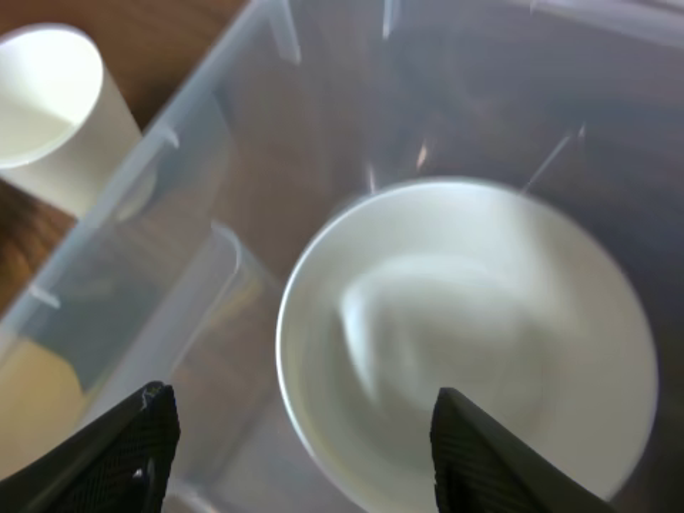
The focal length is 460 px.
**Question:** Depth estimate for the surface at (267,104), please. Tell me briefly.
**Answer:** Along the camera's viewing axis, the surface at (267,104) is 14.3 cm out.

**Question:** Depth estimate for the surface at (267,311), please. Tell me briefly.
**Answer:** Along the camera's viewing axis, the surface at (267,311) is 23.6 cm out.

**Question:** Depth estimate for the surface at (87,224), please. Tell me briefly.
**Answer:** Along the camera's viewing axis, the surface at (87,224) is 10.7 cm out.

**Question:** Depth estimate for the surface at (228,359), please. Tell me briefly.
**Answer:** Along the camera's viewing axis, the surface at (228,359) is 22.8 cm out.

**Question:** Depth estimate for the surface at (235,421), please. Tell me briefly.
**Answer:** Along the camera's viewing axis, the surface at (235,421) is 21.7 cm out.

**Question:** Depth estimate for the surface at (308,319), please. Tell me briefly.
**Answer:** Along the camera's viewing axis, the surface at (308,319) is 17.3 cm out.

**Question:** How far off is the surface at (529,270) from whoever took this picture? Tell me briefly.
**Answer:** The range from the camera to the surface at (529,270) is 18.4 cm.

